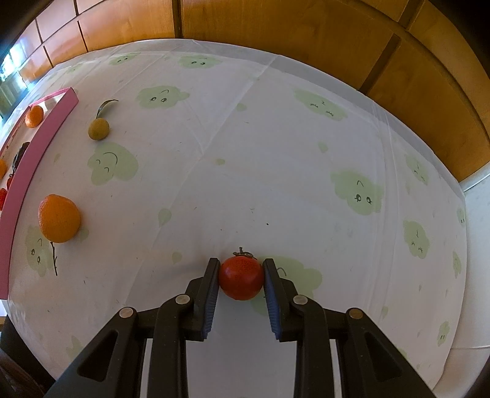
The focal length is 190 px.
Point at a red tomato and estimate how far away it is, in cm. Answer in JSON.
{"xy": [241, 278], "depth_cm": 10.5}
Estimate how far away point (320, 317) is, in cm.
6.4
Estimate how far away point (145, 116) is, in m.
0.161
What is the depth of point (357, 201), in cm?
15.3
